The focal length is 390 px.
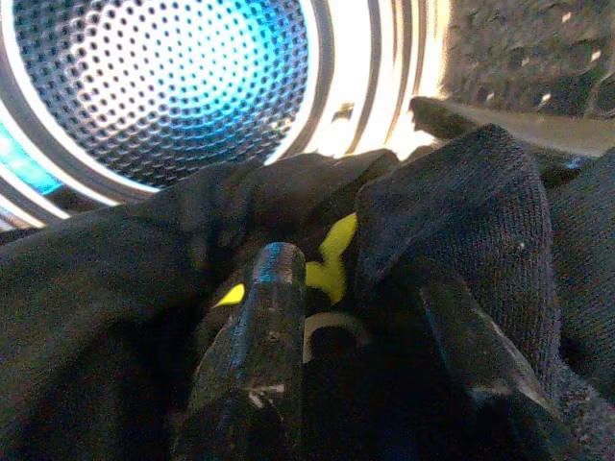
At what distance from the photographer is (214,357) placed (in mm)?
62

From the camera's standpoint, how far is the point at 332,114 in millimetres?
504

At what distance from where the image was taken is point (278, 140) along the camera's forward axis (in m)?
0.496

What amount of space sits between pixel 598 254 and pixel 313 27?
1.483ft

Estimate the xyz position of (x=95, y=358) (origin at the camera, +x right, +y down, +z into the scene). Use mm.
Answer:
(-49, 29, 88)

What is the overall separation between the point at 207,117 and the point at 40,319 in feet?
1.364

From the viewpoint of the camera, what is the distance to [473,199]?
82mm

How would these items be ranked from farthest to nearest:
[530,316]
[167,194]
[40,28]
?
[40,28] > [167,194] > [530,316]

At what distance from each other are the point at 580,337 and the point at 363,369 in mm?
48

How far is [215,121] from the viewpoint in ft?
1.537

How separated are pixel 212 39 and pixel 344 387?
0.452 meters

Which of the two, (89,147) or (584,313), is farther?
(89,147)

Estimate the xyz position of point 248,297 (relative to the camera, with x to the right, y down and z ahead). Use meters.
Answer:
(-0.012, 0.013, 0.074)

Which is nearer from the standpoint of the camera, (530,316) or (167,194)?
(530,316)

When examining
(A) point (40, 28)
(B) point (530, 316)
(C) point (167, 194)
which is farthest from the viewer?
(A) point (40, 28)

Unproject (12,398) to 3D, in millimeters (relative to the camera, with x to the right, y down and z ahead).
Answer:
(-64, 36, 83)

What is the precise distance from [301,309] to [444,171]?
4.4 cm

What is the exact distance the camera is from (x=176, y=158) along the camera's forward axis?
0.459 metres

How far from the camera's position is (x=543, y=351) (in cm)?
7.6

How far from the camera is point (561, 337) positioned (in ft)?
0.279

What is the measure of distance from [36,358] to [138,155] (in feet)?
1.343

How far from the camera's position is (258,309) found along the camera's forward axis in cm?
6.7

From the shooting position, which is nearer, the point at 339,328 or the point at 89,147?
the point at 339,328
